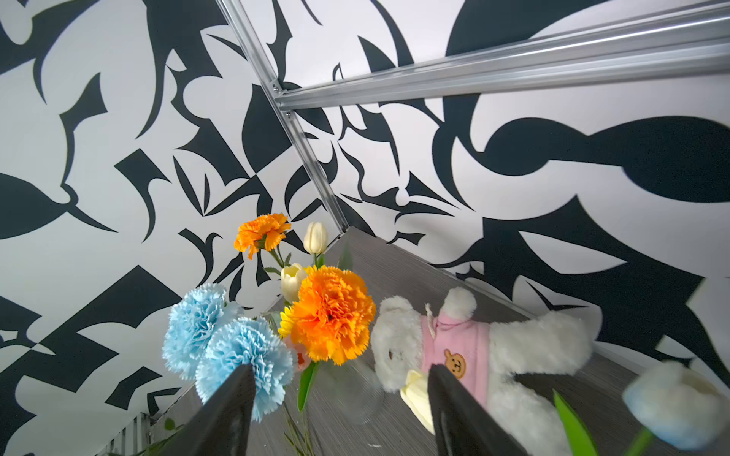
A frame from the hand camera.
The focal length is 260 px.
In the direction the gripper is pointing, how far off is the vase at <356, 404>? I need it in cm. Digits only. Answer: 19.3
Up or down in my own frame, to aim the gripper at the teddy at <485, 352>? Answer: down
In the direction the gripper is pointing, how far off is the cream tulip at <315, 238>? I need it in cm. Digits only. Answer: 25.5
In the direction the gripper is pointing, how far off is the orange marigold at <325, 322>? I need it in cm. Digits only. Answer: 9.1
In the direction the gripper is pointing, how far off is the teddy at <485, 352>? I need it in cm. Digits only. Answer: 19.2
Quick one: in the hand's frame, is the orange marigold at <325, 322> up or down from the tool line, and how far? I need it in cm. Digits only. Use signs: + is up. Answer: -6.7
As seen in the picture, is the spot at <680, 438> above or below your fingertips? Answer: below
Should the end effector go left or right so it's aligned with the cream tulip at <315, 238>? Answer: left
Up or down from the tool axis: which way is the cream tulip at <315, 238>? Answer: down
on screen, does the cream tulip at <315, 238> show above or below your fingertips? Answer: above
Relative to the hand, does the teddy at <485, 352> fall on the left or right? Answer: right
